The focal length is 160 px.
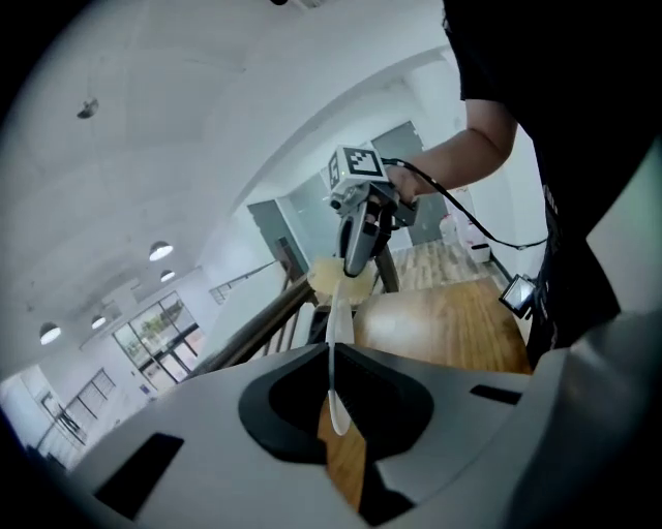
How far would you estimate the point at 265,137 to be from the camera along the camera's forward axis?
60.42 inches

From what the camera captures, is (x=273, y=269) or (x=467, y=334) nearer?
(x=467, y=334)

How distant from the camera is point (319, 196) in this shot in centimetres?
390.7

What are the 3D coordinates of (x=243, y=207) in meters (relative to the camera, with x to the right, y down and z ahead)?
(-1.953, -1.293, 3.119)

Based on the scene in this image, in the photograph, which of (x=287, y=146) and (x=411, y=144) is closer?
(x=287, y=146)

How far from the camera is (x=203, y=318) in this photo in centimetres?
414.3

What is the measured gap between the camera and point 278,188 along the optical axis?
3890 millimetres

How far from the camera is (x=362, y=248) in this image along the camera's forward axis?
211 millimetres

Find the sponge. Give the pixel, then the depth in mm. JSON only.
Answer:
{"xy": [334, 276], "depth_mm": 217}

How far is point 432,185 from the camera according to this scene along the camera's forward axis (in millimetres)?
222

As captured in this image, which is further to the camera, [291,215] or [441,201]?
[291,215]

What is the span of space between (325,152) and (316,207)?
141.2cm

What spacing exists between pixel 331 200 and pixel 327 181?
3.865 m

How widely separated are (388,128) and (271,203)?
10.601 ft

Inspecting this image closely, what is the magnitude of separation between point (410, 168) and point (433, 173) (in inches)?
1.67

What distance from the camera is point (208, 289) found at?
4377 millimetres

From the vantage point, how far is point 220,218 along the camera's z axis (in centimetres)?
276.9

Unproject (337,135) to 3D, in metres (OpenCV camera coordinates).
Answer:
(0.141, -2.788, 2.812)
